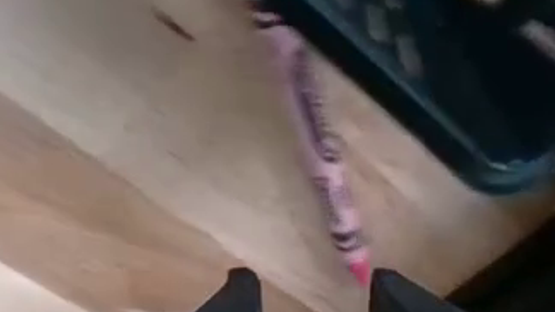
* **the spot at (259,35) camera depth:** 12cm.
* **the black tray at (518,9) depth:** 10cm.
* **range to the stray pink crayon at (316,165):** 14cm.
* **camera range to the spot at (115,162):** 13cm.
* **the spot at (459,196) camera range:** 15cm.
* **the stray pink crayon at (316,165)–the black tray at (518,9) distance:** 6cm.
